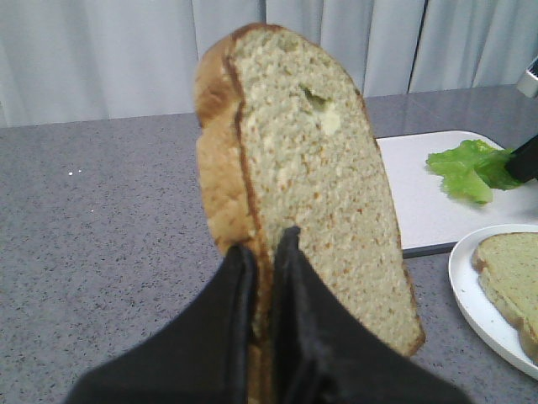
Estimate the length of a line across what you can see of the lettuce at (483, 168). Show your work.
Actual size ≈ 8.3 cm
Opposite edges: (442, 185), (509, 158)
Size in pixels = √((509 − 442)² + (185 − 158)²) = 72 px
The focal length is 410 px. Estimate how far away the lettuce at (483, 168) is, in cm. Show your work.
Depth = focal length × actual size ÷ size in pixels = 410 × 8.3 ÷ 72 = 47.3 cm
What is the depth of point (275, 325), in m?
0.105
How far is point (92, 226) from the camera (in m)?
0.450
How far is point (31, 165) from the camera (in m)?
0.569
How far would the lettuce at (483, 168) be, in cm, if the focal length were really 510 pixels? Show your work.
Depth = focal length × actual size ÷ size in pixels = 510 × 8.3 ÷ 72 = 58.8 cm
